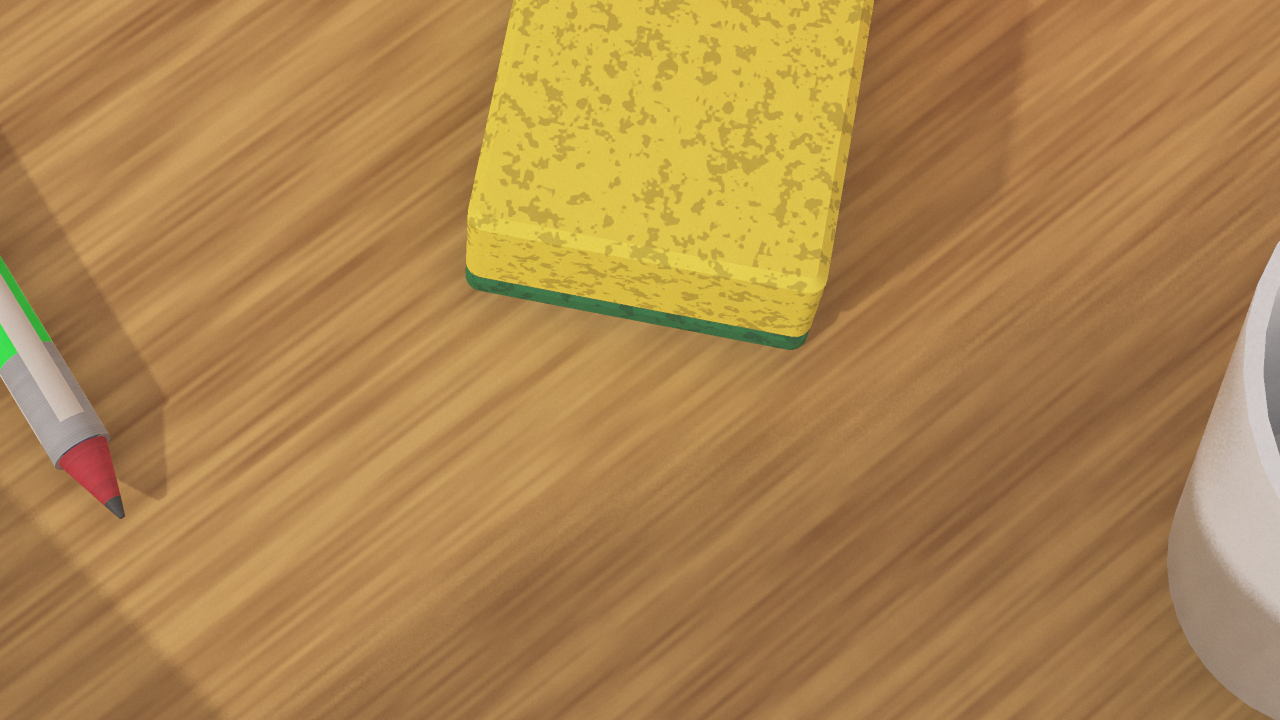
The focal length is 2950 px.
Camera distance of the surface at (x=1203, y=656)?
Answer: 52.3 cm.
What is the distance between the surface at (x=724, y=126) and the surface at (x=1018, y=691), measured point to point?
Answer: 11.3 cm.
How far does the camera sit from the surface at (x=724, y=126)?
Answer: 52.0 cm.
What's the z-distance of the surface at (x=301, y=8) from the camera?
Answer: 55.8 cm.
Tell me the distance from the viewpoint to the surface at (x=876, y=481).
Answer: 53.4 cm.
